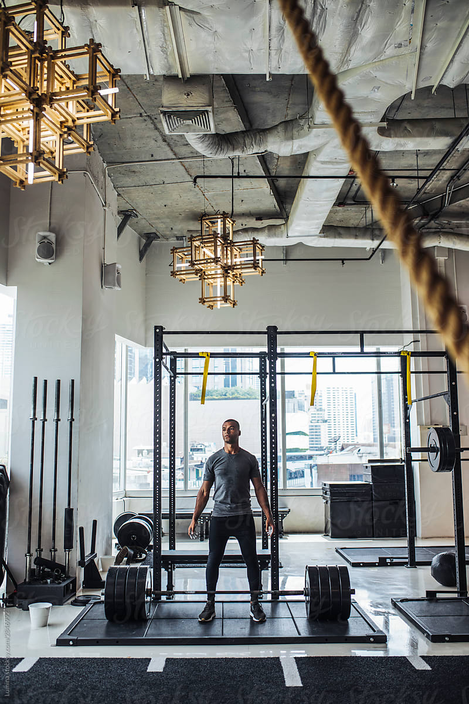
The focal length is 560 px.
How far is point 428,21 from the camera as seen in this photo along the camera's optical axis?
11.5 feet

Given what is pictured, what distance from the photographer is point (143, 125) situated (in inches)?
235

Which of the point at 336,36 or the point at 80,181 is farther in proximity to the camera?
the point at 80,181

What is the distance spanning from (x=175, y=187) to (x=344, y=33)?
427 cm

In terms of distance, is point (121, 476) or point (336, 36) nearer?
point (336, 36)

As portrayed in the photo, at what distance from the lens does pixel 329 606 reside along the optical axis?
450 cm

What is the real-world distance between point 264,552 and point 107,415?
2728 mm

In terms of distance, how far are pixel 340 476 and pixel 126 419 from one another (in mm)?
3782

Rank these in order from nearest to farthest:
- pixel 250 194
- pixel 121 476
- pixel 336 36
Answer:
1. pixel 336 36
2. pixel 250 194
3. pixel 121 476

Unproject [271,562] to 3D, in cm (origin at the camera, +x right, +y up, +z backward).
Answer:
(34, -194, -516)

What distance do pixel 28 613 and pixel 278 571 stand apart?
2.26m

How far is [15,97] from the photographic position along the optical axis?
2.82 metres

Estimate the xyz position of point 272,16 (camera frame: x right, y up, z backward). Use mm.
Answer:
(245, 2134, -3561)

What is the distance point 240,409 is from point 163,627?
551 cm

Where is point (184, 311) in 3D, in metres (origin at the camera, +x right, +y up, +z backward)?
(-0.87, 0.69, -9.65)

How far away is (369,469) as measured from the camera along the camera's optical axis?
8828mm

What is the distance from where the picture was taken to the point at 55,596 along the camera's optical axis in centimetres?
516

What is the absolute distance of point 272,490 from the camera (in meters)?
5.26

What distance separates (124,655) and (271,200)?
6030 mm

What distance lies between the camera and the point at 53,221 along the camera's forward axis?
19.9 ft

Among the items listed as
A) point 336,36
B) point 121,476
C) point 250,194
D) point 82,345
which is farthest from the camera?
point 121,476

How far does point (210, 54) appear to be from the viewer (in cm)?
390

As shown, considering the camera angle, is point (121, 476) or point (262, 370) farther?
point (121, 476)
